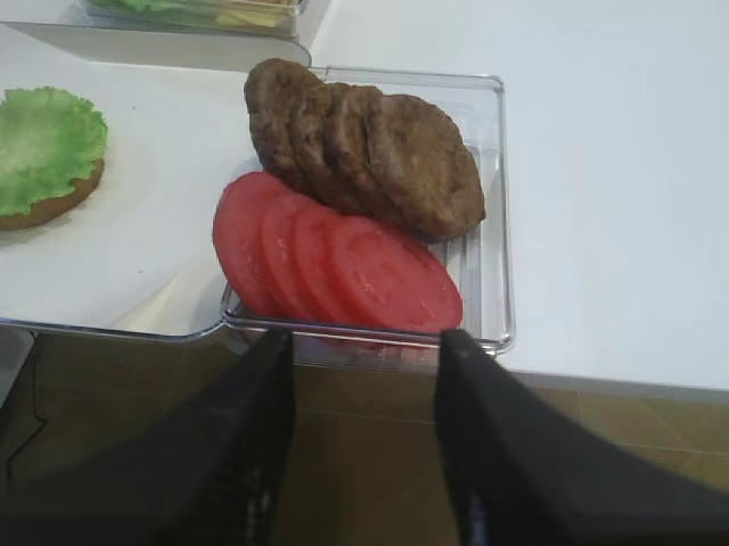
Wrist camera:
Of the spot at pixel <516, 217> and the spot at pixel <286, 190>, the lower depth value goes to the spot at pixel <286, 190>.
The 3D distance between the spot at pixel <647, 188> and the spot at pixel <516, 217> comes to 9.1 cm.
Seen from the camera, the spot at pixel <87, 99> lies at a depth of 41.0 cm.
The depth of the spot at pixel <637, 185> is 36.3 cm.
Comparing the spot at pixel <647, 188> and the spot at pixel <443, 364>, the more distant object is the spot at pixel <647, 188>.
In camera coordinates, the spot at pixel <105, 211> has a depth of 34.7 cm.
